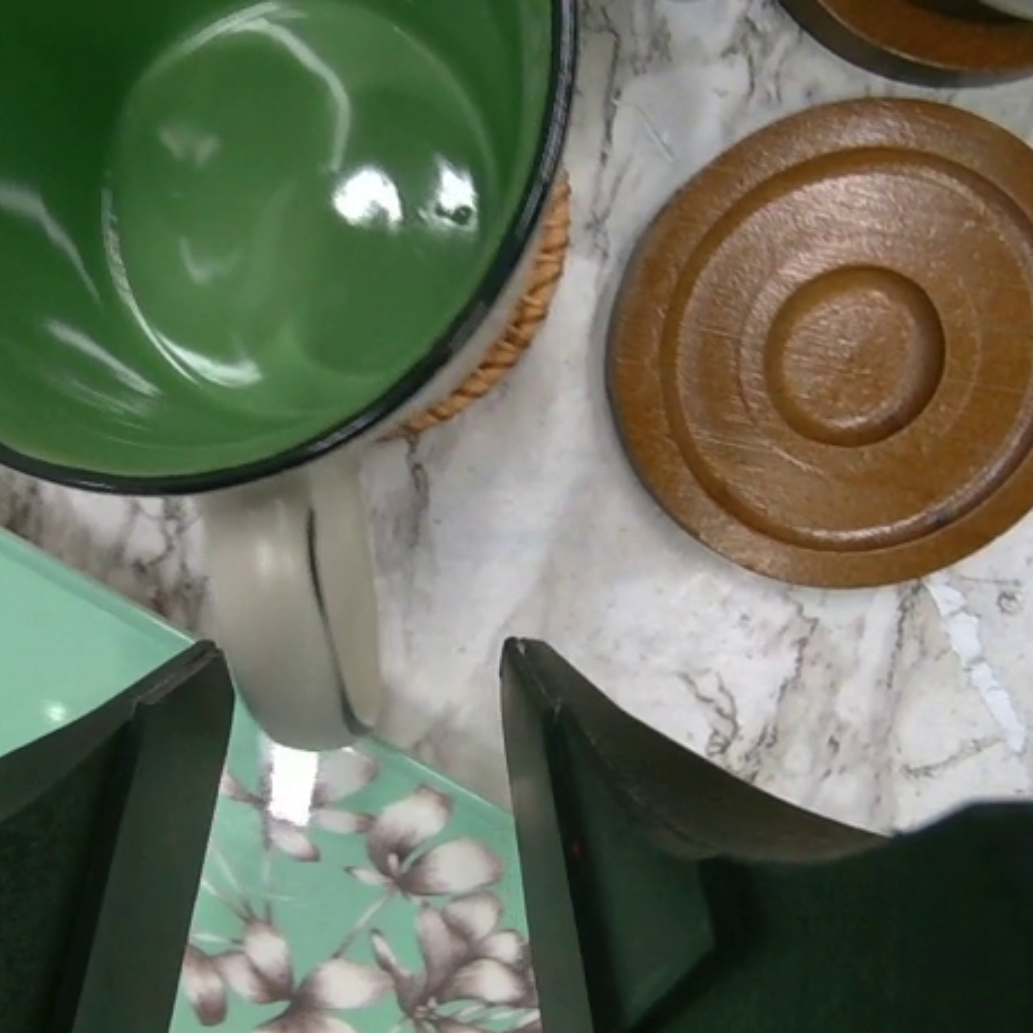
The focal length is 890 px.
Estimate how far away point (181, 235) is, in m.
0.187
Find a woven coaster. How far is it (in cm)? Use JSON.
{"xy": [446, 410], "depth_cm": 21.5}
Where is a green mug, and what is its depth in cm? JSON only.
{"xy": [160, 248], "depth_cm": 18.6}
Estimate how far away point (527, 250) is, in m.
0.100
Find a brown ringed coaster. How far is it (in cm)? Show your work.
Position in the image: (860, 347)
Endpoints: (697, 178), (1026, 508)
Size in pixels = sqrt((1026 - 697)^2 + (508 - 178)^2) = 466 px
Actual size ≈ 10.7 cm
Depth = focal length * actual size / size in pixels = 890 * 10.7 / 466 = 20.4 cm
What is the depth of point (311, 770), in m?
0.233
